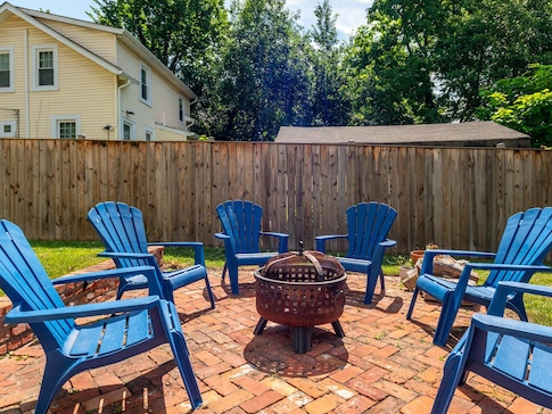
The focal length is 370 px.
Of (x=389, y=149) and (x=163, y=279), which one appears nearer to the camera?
(x=163, y=279)

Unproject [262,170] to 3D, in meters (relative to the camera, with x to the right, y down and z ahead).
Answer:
(-0.23, -0.61, 6.13)

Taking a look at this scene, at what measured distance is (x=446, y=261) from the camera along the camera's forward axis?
4.09m

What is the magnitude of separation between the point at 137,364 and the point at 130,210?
5.24 feet

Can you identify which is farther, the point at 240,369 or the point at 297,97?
the point at 297,97

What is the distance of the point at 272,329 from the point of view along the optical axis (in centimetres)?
287

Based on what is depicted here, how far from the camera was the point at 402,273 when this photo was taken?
434 cm

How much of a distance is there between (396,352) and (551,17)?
69.4ft

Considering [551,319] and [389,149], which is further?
[389,149]

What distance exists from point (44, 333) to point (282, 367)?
131 centimetres

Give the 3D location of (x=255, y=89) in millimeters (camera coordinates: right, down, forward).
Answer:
(-987, -5636, 17763)

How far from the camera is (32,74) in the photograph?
445 inches

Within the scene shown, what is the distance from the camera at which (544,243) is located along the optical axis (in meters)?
2.59

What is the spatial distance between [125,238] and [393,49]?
19.3 m

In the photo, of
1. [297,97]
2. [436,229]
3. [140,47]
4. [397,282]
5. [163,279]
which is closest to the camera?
[163,279]

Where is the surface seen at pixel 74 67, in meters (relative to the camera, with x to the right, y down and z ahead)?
(-6.11, -4.21, 11.24)

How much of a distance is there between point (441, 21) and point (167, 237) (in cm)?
1834

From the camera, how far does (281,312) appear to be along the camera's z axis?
2.36m

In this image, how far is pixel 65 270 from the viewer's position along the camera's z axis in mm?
3782

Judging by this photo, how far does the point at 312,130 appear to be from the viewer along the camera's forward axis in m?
12.4

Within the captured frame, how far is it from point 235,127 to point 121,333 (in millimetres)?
17837

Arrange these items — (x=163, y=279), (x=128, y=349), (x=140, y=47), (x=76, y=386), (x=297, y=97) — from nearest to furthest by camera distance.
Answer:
(x=128, y=349), (x=76, y=386), (x=163, y=279), (x=140, y=47), (x=297, y=97)

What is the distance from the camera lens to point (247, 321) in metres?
3.02
